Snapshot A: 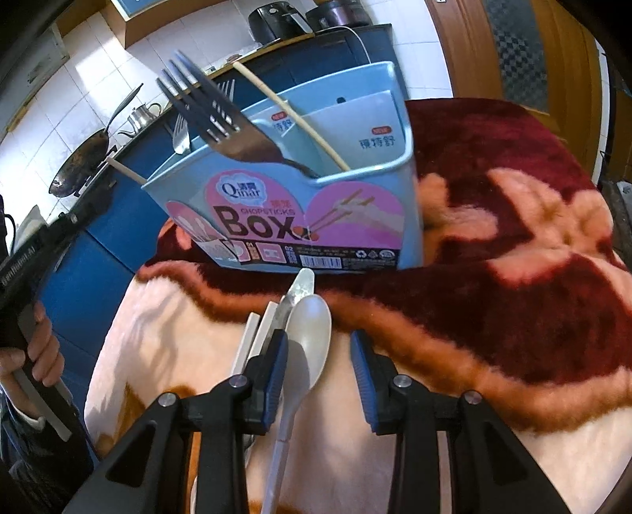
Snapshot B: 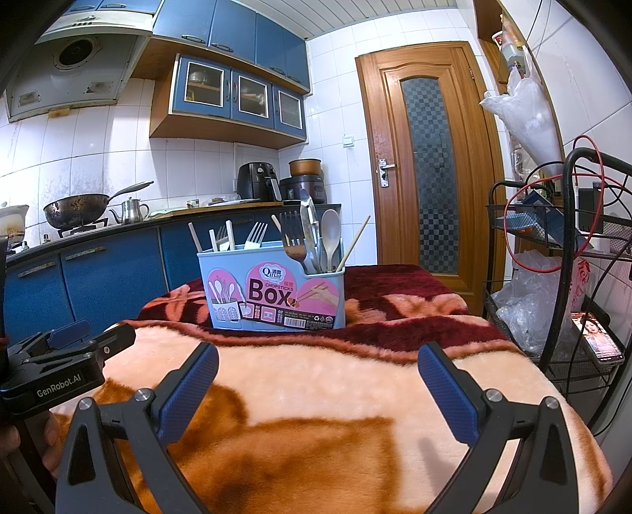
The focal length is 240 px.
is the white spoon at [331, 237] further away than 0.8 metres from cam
Nope
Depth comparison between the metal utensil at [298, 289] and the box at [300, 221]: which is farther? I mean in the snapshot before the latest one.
The metal utensil
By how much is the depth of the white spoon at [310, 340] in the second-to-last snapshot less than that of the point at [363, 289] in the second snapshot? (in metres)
0.294 metres
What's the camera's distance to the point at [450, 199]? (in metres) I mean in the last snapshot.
1.219 metres
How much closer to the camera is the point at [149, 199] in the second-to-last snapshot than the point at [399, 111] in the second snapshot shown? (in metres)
0.624 metres
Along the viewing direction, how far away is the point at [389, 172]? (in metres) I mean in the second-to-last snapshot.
0.091 metres
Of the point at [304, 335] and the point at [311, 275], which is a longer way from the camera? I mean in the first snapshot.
The point at [311, 275]
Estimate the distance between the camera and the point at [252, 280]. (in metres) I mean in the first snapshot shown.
0.183 metres
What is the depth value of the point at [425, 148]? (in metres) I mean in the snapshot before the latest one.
0.198 metres
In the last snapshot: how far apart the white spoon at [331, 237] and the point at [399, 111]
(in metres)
1.382 metres
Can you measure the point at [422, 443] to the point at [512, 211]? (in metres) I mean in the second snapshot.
0.389 metres
